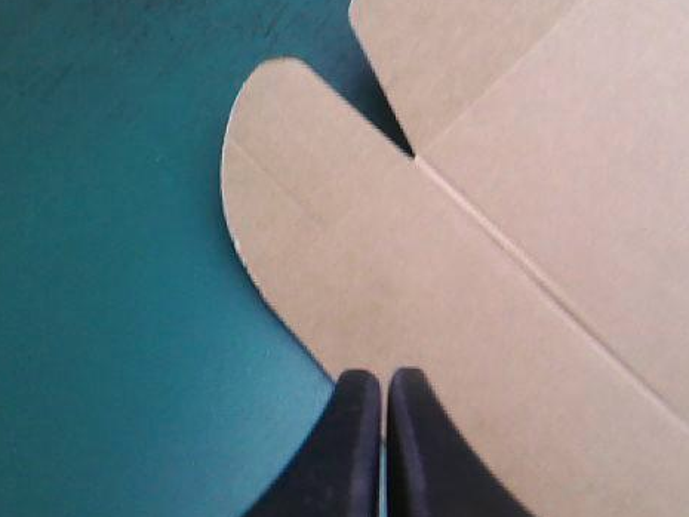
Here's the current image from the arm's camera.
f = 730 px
Query: is point <491, 181> more distant from the lens than point <574, 468>
Write 1 for yes and 0 for no.
Result: 1
Query: How much distance separates the camera from point <5, 424>? Report lengths in centimeters.
Result: 33.9
Query: distance camera point <11, 135>
Report lengths in centimeters.
Result: 40.4
Query: Tell me: point <153, 396> or point <40, 174>, which is nearer the camera?
Result: point <153, 396>
Query: does the camera sit more than 70 centimeters from point <245, 8>
Write 1 for yes and 0 for no.
Result: 0
Query: Compute the norm of the vector from point <153, 396> to point <574, 468>. Report lengths in centimeters.
Result: 19.0
Query: In the actual world, point <11, 135> is how far from point <491, 181>? Report lengths in centimeters.
Result: 26.0
